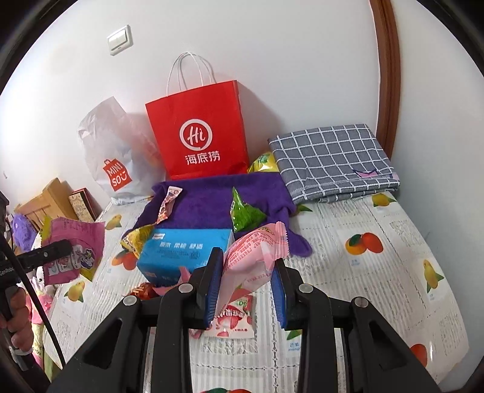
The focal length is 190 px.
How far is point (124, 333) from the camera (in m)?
0.042
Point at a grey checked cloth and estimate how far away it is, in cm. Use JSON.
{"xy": [326, 164], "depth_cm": 44.2}
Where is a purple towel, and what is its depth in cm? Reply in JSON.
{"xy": [202, 205], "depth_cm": 44.7}
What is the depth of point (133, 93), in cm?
42.0
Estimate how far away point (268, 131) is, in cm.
52.2
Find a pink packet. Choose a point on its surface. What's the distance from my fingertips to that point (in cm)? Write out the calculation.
Where the fingertips would meet: at (247, 256), depth ≈ 12.9 cm
Pink packet: at (251, 257), depth ≈ 10.7 cm
Ahead = object depth - fingertip depth = 10.7 - 12.9 = -2.2 cm
Right of the fingertips ≈ 0.2 cm
Down from the fingertips ≈ -0.6 cm
Distance = √(ahead² + right² + down²) = √((-2.2)² + 0.2² + (-0.6)²) = 2.3 cm
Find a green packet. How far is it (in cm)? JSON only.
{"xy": [247, 217], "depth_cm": 34.7}
